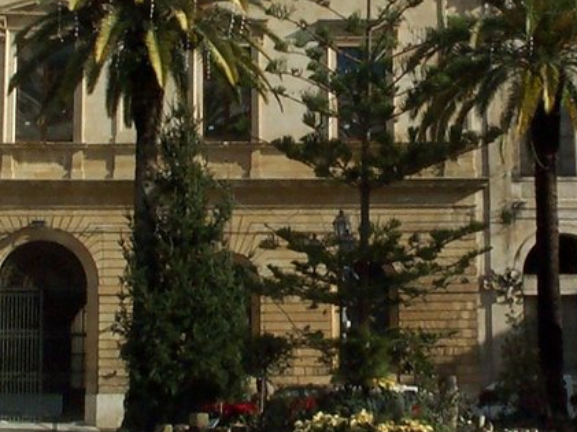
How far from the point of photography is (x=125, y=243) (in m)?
33.1

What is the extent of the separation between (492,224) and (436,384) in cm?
1384

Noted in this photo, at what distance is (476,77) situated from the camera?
31.0 metres

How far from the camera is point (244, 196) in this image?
39977 millimetres

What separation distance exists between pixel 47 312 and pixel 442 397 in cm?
1716

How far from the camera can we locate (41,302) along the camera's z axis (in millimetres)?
40678

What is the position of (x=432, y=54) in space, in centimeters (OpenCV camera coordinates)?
(320, -359, 3233)

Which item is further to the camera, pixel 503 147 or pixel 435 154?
pixel 503 147

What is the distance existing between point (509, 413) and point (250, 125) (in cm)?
1344

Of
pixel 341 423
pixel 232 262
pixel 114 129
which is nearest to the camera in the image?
pixel 341 423

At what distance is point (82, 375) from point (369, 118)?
1619cm

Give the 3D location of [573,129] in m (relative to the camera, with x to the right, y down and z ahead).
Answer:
(8.40, -2.54, 42.95)

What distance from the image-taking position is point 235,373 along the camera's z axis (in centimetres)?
2894

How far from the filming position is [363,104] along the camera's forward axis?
2725cm

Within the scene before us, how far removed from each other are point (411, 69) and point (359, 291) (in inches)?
232

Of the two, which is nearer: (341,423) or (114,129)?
(341,423)

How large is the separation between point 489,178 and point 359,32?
1528 cm

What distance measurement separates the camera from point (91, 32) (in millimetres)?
30073

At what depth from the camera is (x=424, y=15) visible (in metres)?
41.4

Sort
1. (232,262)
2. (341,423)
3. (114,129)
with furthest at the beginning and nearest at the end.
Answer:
(114,129), (232,262), (341,423)

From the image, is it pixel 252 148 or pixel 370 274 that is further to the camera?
pixel 252 148

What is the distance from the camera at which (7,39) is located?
40.9 meters

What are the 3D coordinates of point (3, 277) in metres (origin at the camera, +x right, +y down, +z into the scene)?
(-7.82, 1.68, 40.49)
